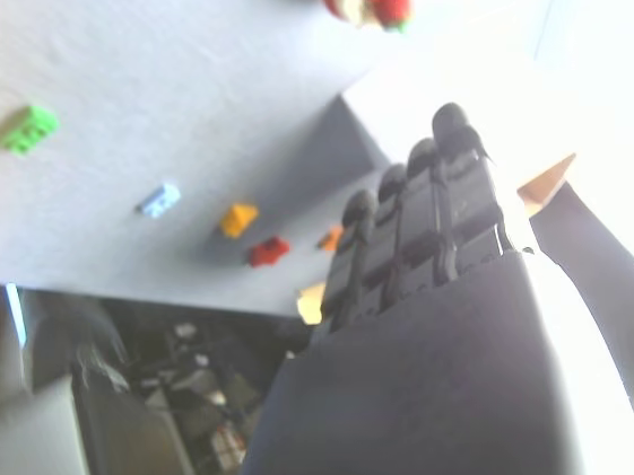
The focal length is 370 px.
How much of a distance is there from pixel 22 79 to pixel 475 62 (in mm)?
321

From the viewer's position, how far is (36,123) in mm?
238

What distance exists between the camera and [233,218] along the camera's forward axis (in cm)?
42.3

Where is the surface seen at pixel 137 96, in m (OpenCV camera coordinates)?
(-0.119, -0.094, 0.263)

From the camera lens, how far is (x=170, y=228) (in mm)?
400

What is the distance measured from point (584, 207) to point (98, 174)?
2.157 feet

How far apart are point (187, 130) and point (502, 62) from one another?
267 mm

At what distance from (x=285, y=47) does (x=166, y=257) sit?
274 mm

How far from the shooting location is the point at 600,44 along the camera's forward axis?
38.1cm

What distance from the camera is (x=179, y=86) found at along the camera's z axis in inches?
10.67

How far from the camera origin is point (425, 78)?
12.75 inches

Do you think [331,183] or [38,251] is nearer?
[38,251]

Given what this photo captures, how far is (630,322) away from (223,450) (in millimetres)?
2504

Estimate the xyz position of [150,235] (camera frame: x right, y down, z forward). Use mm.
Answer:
(-168, -2, 396)

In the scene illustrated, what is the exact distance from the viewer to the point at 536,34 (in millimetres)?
423

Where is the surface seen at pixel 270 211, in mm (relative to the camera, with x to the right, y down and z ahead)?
(-57, -32, 468)

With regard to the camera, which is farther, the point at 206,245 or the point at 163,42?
the point at 206,245

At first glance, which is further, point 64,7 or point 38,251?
point 38,251

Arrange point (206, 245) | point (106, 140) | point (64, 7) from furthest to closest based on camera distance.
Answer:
point (206, 245)
point (106, 140)
point (64, 7)

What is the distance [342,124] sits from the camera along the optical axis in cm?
39.2

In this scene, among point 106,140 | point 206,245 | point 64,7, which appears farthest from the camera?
point 206,245

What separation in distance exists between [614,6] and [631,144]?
17.1 centimetres

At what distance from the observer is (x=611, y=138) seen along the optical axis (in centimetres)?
44.5
